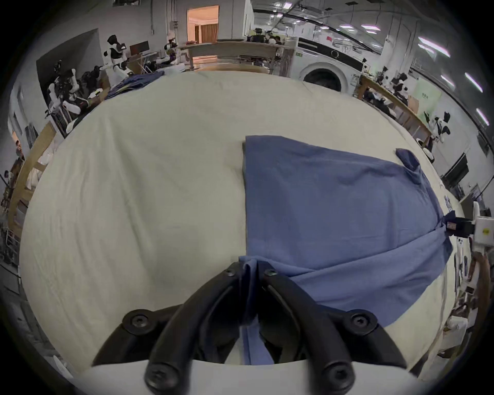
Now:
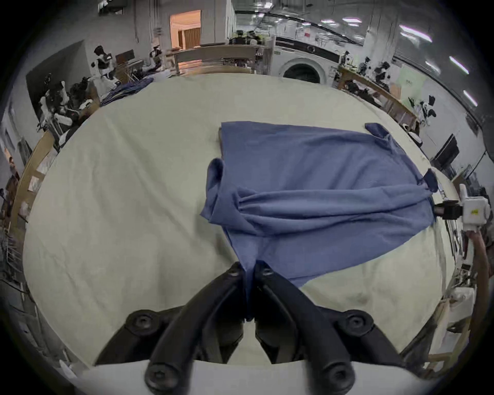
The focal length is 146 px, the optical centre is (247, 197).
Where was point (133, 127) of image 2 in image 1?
[133, 133]
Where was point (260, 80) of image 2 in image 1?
[282, 84]
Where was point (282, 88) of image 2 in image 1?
[308, 96]
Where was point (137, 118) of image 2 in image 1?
[139, 121]
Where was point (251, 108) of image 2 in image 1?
[277, 120]
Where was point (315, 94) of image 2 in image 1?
[342, 107]
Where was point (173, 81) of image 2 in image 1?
[186, 77]
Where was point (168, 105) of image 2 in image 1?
[176, 107]
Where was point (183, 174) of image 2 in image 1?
[190, 219]
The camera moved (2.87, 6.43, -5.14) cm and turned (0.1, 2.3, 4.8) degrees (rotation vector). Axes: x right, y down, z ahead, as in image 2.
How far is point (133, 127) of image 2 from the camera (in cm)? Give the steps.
In image 1: (133, 133)
Lens distortion: too large to triangulate
Estimated depth: about 26.8 cm
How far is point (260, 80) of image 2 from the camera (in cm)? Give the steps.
In image 1: (282, 84)
Lens distortion: too large to triangulate
Estimated depth: about 52.0 cm
